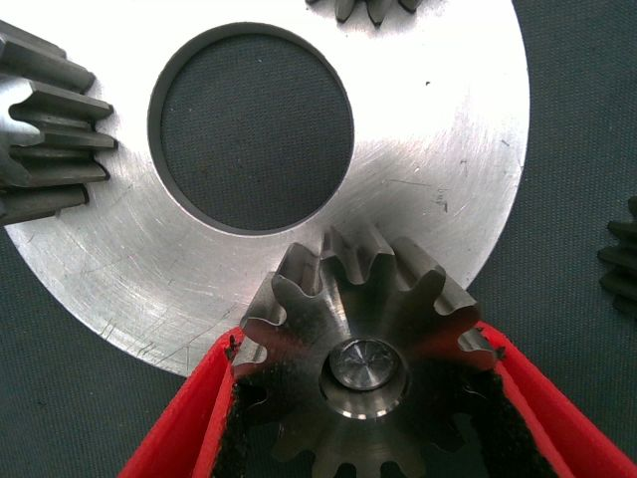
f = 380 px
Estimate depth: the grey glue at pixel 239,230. Not visible
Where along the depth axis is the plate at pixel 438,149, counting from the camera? 98 millimeters
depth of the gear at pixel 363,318 69 millimeters
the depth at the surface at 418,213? 102 millimeters
